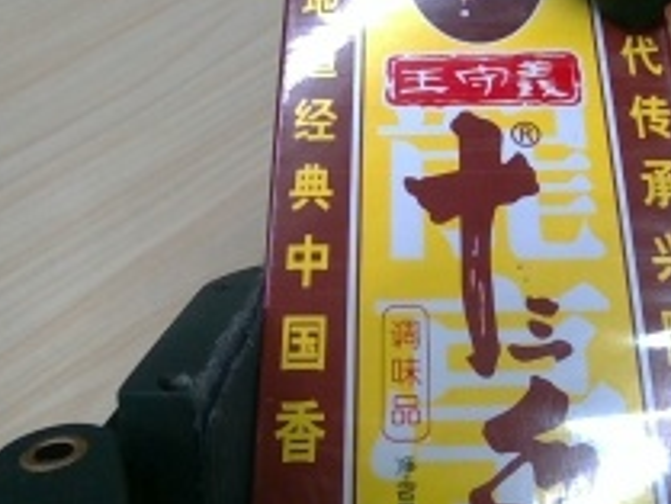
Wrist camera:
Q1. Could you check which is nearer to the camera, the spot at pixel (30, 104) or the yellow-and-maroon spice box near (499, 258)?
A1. the yellow-and-maroon spice box near (499, 258)

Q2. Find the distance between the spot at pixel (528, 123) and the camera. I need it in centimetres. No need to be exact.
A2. 9 cm

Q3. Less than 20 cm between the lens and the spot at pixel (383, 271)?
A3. yes

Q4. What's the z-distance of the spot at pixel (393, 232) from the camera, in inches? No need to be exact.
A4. 4 in

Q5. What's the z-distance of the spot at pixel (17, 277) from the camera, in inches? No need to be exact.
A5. 9 in

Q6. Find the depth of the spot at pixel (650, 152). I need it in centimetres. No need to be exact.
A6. 9 cm

